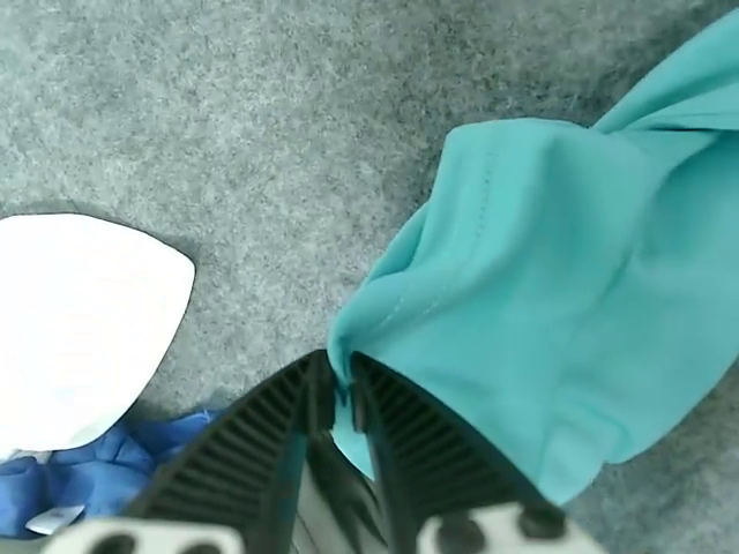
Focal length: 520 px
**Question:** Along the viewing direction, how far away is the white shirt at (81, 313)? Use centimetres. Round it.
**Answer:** about 23 cm

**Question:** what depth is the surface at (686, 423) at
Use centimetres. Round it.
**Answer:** about 22 cm

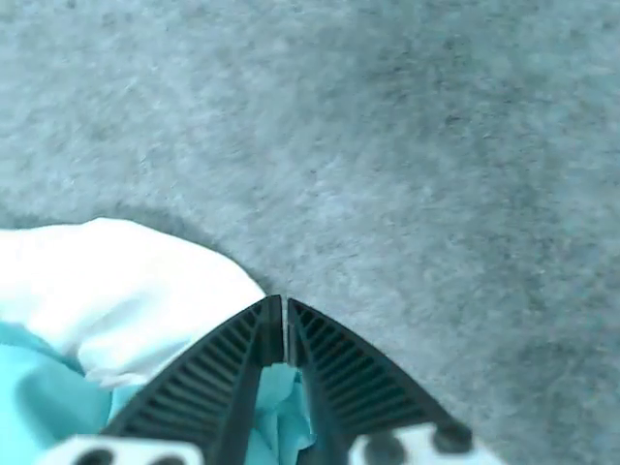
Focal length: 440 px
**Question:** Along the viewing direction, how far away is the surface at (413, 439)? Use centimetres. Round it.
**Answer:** about 7 cm

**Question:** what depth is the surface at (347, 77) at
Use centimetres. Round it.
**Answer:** about 21 cm

